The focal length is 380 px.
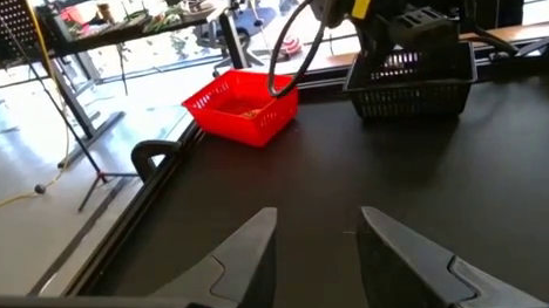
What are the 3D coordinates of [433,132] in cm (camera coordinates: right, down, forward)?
(19.0, -2.5, 45.4)

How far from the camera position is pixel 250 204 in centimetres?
43.2

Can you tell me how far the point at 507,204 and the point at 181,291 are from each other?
358 mm

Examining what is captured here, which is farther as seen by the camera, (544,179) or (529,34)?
(529,34)

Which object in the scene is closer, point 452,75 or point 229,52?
point 452,75

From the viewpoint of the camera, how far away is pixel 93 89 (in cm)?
374.9

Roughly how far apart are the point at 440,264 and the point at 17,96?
448.7 cm

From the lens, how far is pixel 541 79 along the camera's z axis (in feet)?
1.600

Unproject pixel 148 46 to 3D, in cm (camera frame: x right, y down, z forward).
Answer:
(-115.7, -98.8, 347.5)

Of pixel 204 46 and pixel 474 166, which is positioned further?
pixel 204 46

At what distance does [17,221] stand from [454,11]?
2530 mm

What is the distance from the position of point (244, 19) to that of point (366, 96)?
2.119 metres

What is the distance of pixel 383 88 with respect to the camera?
1.547ft

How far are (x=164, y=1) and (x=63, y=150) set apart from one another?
1.488m

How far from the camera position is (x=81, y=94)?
3.641 meters

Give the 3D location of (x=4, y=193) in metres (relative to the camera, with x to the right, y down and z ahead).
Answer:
(-1.855, 0.273, 2.554)

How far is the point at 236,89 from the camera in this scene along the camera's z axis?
25.33 inches

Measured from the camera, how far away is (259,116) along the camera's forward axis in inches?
19.52

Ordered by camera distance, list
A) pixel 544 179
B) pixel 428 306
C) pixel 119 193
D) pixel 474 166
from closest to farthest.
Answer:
pixel 428 306 < pixel 544 179 < pixel 474 166 < pixel 119 193

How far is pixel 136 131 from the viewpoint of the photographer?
282.5 centimetres

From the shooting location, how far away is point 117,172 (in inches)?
93.79

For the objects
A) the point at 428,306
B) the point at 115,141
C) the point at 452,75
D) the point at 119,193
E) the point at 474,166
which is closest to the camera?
the point at 428,306

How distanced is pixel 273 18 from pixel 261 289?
8.909 ft
